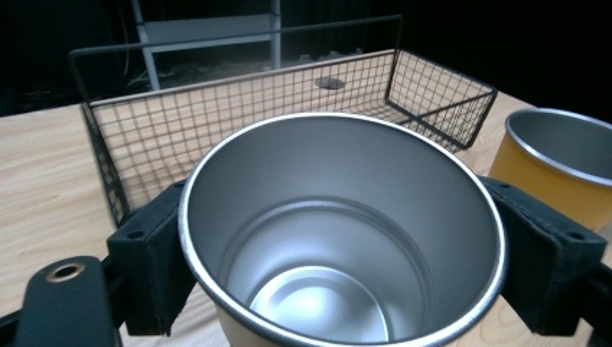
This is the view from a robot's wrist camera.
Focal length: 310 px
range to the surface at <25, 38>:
1.37 metres
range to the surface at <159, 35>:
1.56 metres
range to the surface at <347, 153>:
0.10 metres
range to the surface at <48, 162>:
0.31 metres
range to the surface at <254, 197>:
0.10 metres
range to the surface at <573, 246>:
0.06 metres
